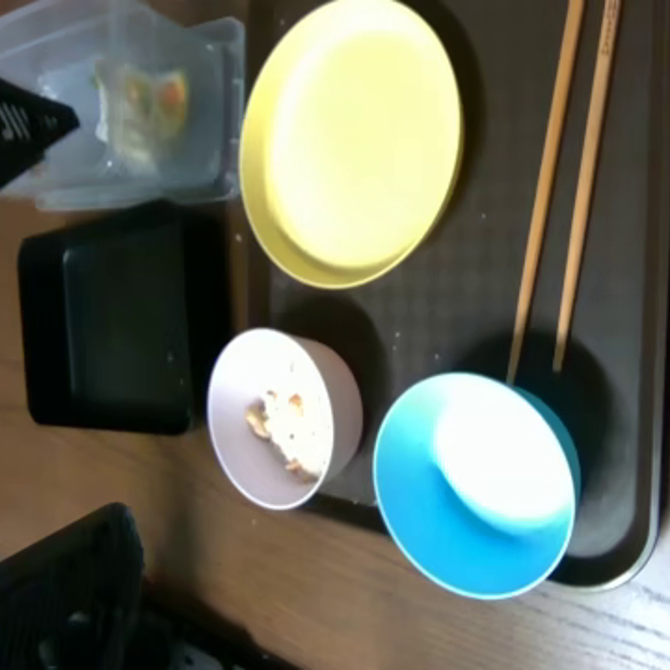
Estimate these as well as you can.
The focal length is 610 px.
Query: Robot self-check: advance 0.5 m in gripper direction; still short of the chopstick seen at x=568, y=47?
1) No 2) Yes
Result: 1
Query: Compute the x-y correction (end-effector frame, no approach) needed to point the gripper at the chopstick seen at x=568, y=47.
1) 0.078 m right; 0.076 m down 2) 0.078 m right; 0.076 m up 3) 0.078 m left; 0.076 m down 4) 0.078 m left; 0.076 m up
Result: 2
Query: I want to know the distance between the gripper fingertips and the black tray seen at x=419, y=324.
1) 0.196 m 2) 0.289 m 3) 0.090 m 4) 0.133 m
Result: 2
